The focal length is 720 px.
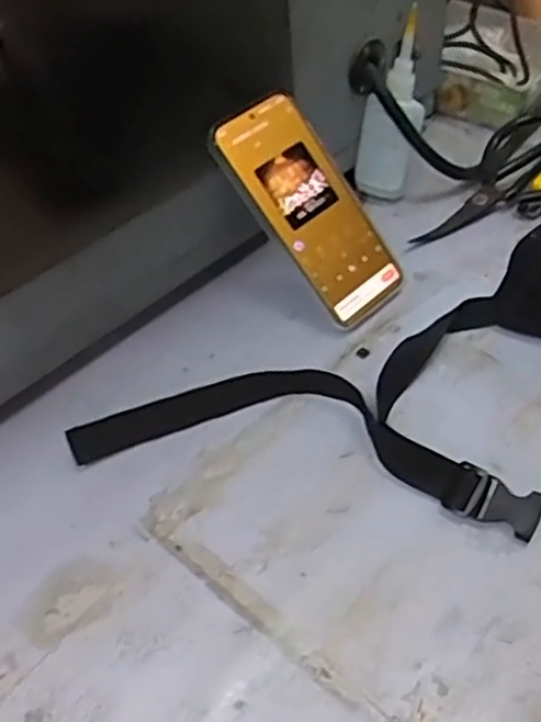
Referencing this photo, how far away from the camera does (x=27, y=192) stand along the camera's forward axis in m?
0.543

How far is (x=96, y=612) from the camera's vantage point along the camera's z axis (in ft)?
1.348

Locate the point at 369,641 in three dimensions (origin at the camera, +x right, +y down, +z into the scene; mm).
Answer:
(54, 155, 379)

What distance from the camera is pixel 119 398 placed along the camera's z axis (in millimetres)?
519

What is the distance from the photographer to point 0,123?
1.852 ft

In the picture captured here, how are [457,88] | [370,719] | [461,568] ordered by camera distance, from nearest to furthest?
[370,719] < [461,568] < [457,88]

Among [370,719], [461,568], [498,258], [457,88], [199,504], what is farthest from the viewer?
[457,88]

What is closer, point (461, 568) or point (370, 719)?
point (370, 719)

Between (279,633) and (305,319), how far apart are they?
246 mm

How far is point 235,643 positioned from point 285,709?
47mm

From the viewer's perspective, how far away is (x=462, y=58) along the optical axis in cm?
73.3

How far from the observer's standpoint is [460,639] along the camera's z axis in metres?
0.375

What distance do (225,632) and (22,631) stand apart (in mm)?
115

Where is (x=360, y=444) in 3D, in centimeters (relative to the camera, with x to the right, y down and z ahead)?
(6.0, 5.6, 47.4)

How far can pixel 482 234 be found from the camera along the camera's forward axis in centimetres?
60.9

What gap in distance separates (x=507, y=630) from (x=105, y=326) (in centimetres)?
33.4

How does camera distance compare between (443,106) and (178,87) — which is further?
(443,106)

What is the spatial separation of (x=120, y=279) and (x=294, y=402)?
14.5 cm

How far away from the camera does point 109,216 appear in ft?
1.768

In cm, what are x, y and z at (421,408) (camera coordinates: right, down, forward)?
(10.4, 3.3, 48.7)

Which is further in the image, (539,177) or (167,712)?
(539,177)

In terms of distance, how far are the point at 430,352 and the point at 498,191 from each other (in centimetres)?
18.6

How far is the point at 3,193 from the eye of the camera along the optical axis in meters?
0.543
